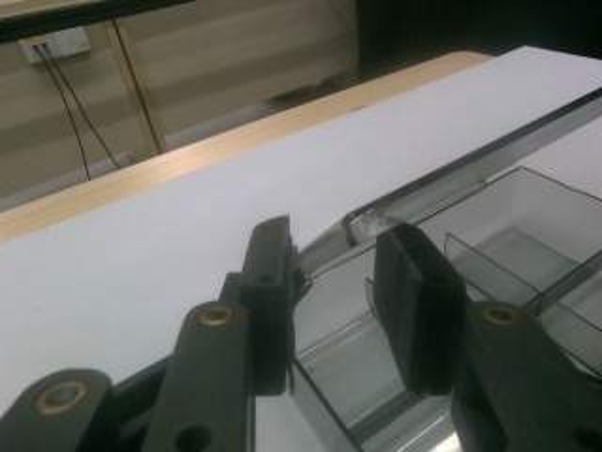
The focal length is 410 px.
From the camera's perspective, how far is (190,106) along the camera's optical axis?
1459 mm

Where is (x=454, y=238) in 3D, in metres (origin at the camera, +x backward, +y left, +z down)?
(-0.233, -0.087, 0.007)

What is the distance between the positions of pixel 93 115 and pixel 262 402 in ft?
4.359

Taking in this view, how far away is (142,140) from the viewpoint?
1405 millimetres

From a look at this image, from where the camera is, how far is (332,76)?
1.754 metres

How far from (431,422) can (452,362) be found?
5.03 inches

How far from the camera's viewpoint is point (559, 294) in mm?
210

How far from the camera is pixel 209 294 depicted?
0.828 feet

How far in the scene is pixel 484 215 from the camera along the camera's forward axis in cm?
25.9

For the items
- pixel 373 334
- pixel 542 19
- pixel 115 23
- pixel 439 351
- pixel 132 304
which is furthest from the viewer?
pixel 115 23

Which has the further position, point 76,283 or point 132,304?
point 76,283

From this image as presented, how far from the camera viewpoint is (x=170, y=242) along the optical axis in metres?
0.298

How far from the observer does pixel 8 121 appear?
1159 mm

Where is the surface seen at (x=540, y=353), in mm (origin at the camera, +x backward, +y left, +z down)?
(-55, -32, 17)

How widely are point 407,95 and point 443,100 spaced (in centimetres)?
4.0

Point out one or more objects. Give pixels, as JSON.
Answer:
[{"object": "lid", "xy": [476, 164]}]

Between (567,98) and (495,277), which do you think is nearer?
(495,277)

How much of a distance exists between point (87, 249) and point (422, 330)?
29.1 centimetres
